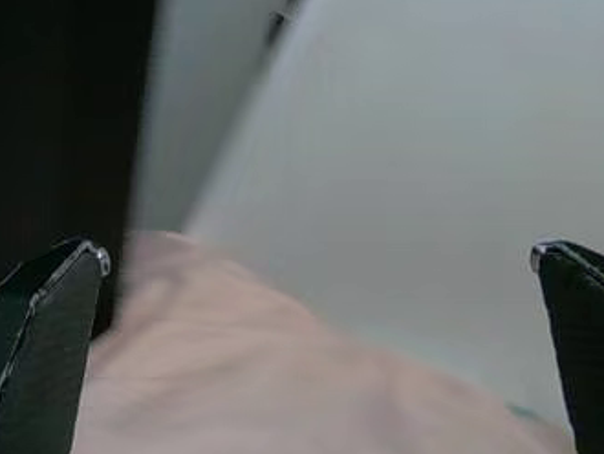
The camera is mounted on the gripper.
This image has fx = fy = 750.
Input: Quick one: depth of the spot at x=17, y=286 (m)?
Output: 0.089
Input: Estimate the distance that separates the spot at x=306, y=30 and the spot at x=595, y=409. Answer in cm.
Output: 37.6
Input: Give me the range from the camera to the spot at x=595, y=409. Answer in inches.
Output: 3.8
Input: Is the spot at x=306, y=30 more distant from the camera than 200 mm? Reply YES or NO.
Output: YES
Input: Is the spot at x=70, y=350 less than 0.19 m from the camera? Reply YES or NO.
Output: YES
